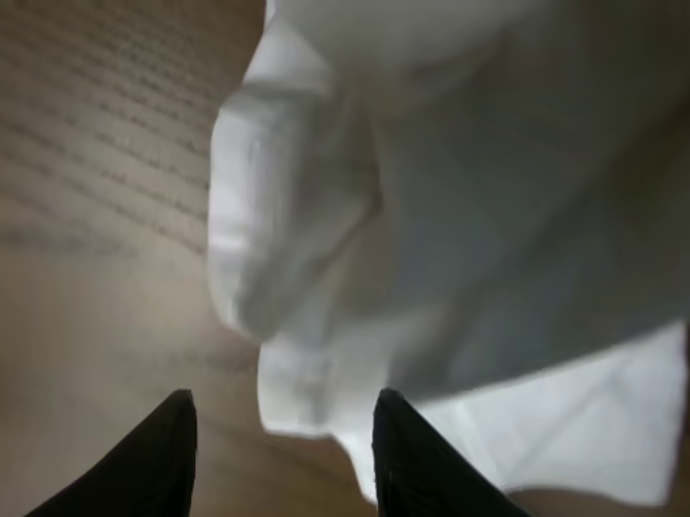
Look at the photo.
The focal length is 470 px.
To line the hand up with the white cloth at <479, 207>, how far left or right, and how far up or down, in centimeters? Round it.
5 cm to the right and 3 cm up.
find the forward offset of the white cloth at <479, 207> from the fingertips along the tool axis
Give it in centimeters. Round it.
Around 4 cm forward.
